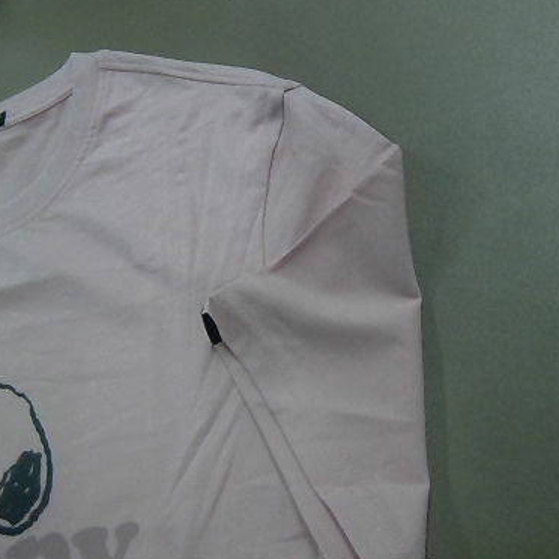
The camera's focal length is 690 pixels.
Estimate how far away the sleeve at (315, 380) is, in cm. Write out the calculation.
Physical size ~ 23.1 cm
Edges: (303, 87), (323, 556)
Apparent size = sqrt((323 - 303)**2 + (556 - 87)**2) = 469 px
Depth = focal length * physical size / apparent size = 690 * 23.1 / 469 = 34.0 cm
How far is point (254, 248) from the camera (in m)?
0.351
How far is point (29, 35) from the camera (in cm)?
44.5
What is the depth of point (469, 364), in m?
0.305
